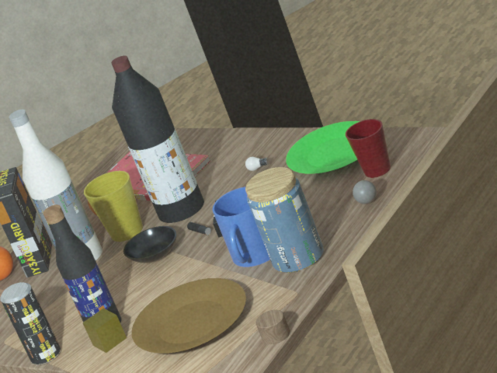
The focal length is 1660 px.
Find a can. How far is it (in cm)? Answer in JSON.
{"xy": [30, 323], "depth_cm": 265.7}
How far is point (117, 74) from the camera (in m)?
2.851
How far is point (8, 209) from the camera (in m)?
2.898
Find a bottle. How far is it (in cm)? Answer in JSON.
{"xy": [51, 183], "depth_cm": 285.2}
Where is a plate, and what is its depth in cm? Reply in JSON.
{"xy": [188, 315], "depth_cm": 267.2}
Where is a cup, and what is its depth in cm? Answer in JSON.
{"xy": [115, 204], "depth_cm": 291.7}
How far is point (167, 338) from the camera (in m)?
2.636
